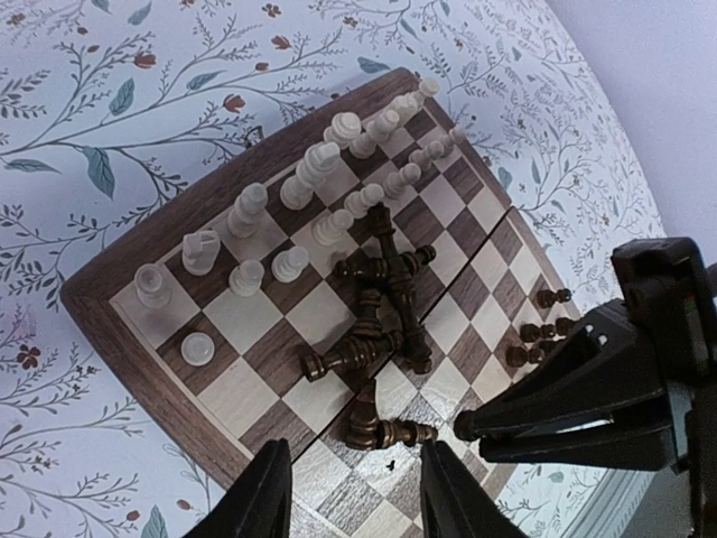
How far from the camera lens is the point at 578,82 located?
505mm

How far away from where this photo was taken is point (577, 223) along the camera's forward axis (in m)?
0.386

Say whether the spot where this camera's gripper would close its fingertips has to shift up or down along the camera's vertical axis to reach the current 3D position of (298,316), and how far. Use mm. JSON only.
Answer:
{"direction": "up", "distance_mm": 24}

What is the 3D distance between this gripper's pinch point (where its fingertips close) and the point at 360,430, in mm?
96

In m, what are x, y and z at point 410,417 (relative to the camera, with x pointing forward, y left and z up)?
(0.213, -0.033, -0.091)

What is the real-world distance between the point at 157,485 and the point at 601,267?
47.7 centimetres

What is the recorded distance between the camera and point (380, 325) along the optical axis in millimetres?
201

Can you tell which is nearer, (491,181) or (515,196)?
(491,181)

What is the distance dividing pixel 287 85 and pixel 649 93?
2.204 feet

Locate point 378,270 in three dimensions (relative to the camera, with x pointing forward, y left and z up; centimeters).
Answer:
(20.7, -1.2, -0.4)

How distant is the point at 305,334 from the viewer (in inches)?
7.74

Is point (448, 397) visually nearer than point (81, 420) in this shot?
No

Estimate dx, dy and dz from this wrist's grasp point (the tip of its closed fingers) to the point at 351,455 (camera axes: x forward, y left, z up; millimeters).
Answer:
(98, 3, -53)

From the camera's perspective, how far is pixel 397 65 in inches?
12.26

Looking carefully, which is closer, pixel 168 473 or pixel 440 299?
pixel 168 473

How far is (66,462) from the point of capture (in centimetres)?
14.5

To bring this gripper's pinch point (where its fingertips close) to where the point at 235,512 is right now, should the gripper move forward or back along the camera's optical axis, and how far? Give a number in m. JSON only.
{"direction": "back", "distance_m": 0.034}

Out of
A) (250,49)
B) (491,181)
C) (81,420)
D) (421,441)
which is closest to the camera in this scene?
(81,420)

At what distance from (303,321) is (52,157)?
18.3cm

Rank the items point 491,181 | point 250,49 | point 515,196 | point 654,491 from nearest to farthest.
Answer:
point 250,49, point 491,181, point 515,196, point 654,491

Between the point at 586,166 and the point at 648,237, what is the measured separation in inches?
7.92

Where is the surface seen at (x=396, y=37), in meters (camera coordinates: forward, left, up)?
(0.322, -0.039, 0.217)

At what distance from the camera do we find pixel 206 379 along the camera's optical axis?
16.9 cm

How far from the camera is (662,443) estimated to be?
95mm

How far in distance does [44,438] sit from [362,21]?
398mm

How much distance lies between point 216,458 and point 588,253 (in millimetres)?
419

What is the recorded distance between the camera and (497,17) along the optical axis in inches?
17.08
